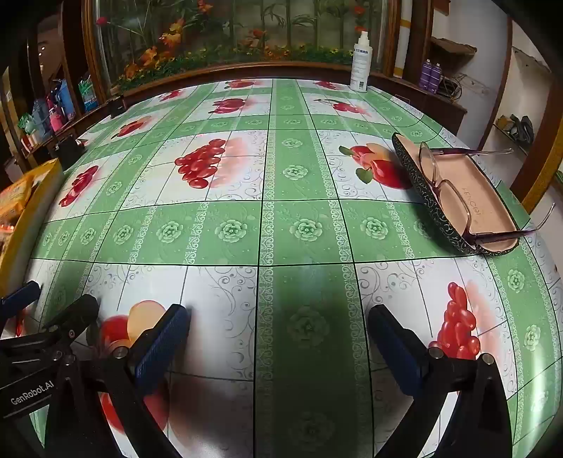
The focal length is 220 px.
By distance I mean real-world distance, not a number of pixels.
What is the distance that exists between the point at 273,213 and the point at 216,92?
43.4 centimetres

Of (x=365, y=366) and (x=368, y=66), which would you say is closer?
(x=365, y=366)

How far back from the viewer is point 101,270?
130 millimetres

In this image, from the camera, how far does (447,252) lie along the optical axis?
13.8 centimetres

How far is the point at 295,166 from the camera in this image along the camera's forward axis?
198 mm

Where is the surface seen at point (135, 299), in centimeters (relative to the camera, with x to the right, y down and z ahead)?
(-9.5, 3.8, 11.8)

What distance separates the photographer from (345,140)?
236 millimetres

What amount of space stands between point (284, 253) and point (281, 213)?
35mm

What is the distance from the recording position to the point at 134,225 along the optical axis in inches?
6.14

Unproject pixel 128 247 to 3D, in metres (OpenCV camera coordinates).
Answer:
(-0.119, 0.004, 0.142)

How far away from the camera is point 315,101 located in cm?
33.1

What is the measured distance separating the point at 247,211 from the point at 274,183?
39 millimetres

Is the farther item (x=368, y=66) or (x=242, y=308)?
(x=368, y=66)

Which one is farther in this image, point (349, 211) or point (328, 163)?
point (328, 163)

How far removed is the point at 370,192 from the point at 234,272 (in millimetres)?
134

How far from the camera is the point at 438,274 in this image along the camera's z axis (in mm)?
127

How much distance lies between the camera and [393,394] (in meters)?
0.084
